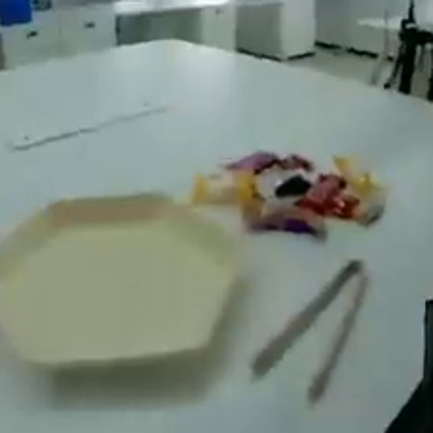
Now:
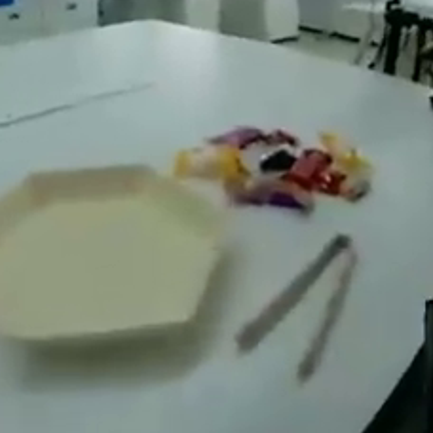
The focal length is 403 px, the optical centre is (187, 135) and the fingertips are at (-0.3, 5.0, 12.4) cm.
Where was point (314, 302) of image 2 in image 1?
[326, 327]
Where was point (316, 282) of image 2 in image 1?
[328, 306]
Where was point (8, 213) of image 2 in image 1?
[27, 240]
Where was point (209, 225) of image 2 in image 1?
[225, 252]
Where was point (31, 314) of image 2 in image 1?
[51, 340]
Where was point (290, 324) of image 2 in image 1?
[303, 348]
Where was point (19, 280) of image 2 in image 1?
[39, 306]
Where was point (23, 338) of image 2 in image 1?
[44, 364]
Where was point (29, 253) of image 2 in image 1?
[48, 280]
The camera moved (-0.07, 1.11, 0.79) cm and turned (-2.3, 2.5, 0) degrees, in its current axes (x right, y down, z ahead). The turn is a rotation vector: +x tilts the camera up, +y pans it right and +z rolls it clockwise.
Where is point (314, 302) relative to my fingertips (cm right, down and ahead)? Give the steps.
In image 1: (326, 327)
Lens distortion: too large to triangulate
Depth ≈ 26.7 cm
Right of the camera ≈ 9.3 cm
Down from the camera ≈ 12.3 cm
Offset = (right, down, depth) − fingertips = (9.3, 12.3, 26.7) − (-0.3, 5.0, 12.4) = (9.6, 7.3, 14.3) cm
Between the fingers? no
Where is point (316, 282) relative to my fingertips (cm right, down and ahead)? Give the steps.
In image 1: (328, 306)
Lens distortion: too large to triangulate
Depth ≈ 28.7 cm
Right of the camera ≈ 10.0 cm
Down from the camera ≈ 11.4 cm
Offset = (right, down, depth) − fingertips = (10.0, 11.4, 28.7) − (-0.3, 5.0, 12.4) = (10.3, 6.4, 16.3) cm
Between the fingers? no
